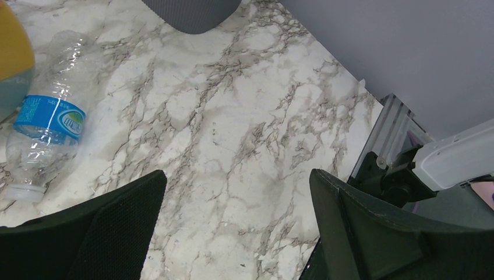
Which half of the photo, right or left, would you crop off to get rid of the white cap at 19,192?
Left
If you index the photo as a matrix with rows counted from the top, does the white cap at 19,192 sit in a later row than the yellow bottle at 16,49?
Yes
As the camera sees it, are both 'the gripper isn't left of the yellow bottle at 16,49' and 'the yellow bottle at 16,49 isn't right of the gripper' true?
Yes
